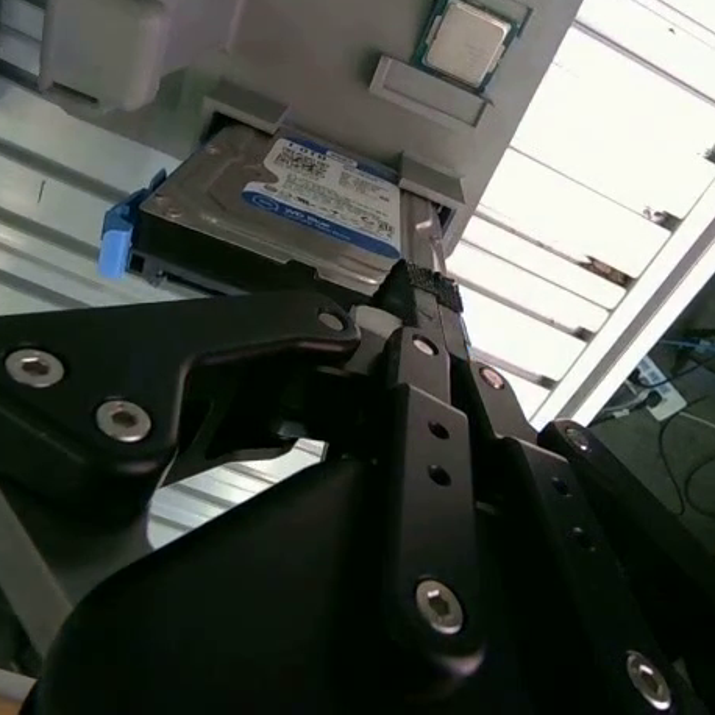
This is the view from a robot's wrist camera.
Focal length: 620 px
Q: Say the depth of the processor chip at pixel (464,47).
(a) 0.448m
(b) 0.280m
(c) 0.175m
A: b
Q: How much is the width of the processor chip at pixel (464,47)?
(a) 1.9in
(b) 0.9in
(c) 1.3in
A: c
